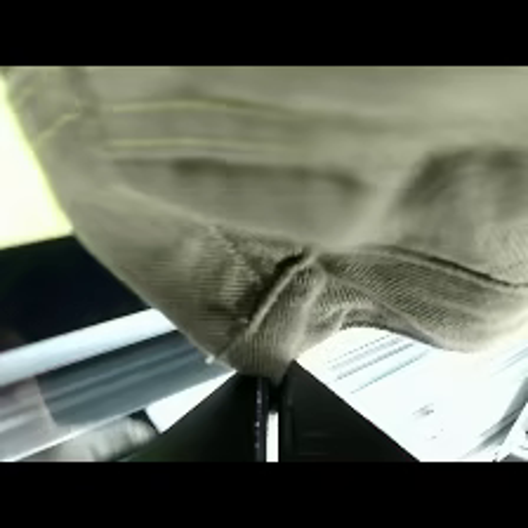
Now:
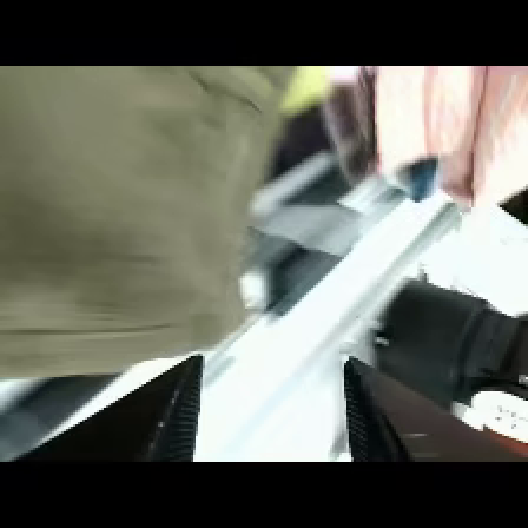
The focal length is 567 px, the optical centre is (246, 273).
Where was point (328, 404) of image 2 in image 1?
[503, 389]
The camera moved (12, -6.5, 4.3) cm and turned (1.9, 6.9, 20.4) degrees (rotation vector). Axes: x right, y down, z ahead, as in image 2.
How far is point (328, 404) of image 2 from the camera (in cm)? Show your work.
Match in image 1: (503, 389)
Lens distortion: small
With the camera's turn undone = (503, 389) rotated by (-1.9, -6.9, -20.4) degrees = (453, 321)
Parallax in x = 453 - 328 = 125 px
Pixels from centre = 453 - 246 = 207 px
Depth = (focal length × move right - pixels from centre × move ahead) / parallax = (567 × 12 - 207 × 4.3) / 125 = (6804 - 890.1) / 125 = 5913.9 / 125 = 47.3 cm
